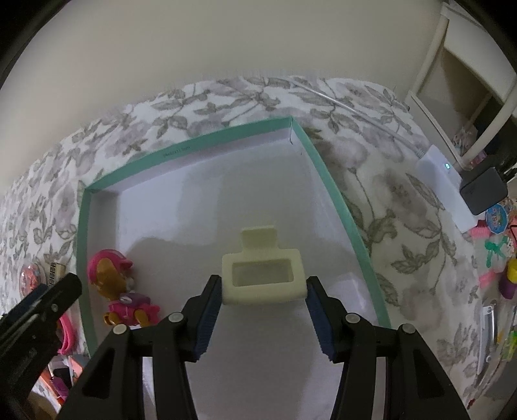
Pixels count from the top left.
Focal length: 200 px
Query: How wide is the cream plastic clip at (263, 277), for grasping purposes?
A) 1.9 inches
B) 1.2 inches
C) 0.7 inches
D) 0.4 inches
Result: A
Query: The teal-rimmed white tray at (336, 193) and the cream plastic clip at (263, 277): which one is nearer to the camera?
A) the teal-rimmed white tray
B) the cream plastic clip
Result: B
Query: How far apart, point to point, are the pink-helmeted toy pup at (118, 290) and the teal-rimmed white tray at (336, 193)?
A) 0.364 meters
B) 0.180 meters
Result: B
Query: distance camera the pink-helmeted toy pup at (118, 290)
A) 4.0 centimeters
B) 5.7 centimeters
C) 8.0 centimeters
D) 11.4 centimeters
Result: D
